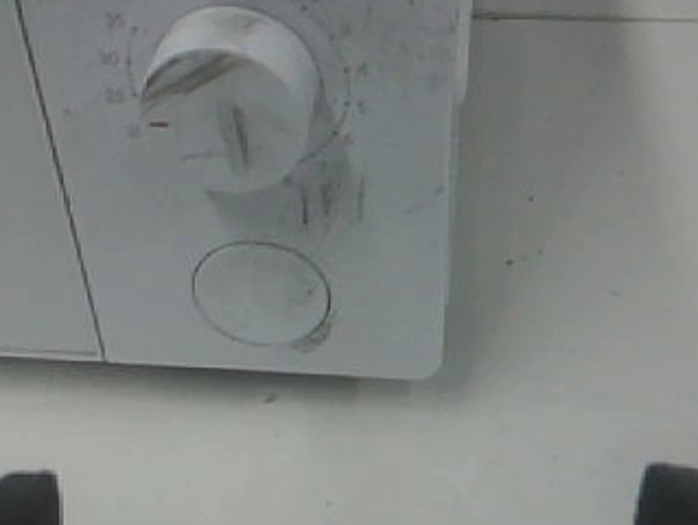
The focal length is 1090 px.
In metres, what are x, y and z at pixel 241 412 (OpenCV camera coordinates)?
(-0.031, 0.043, 0.311)

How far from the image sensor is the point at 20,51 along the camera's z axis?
0.791 feet

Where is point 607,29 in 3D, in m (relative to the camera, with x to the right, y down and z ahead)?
(0.115, -0.104, 0.491)

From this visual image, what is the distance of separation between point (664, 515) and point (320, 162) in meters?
0.15

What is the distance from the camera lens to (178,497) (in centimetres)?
28.8

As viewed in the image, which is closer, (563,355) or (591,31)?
(563,355)

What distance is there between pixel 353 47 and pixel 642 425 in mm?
142

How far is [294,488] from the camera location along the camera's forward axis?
0.949 feet

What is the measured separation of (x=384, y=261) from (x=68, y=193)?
79mm

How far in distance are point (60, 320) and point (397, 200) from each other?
101mm

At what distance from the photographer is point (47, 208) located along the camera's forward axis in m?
0.27

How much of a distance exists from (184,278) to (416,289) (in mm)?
59

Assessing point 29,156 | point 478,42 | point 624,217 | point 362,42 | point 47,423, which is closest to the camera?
point 362,42

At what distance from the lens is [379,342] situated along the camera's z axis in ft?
0.94

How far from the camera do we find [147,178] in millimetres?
259

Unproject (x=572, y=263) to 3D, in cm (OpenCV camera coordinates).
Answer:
(7.4, 0.0, 36.1)

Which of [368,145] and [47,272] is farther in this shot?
[47,272]

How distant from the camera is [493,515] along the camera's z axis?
28.1cm

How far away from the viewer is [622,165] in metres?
0.41

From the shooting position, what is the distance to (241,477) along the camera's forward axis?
0.29m

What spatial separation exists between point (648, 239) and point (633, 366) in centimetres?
6.3

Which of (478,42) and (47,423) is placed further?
(478,42)

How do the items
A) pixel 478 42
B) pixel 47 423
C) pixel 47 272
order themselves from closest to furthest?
pixel 47 272, pixel 47 423, pixel 478 42
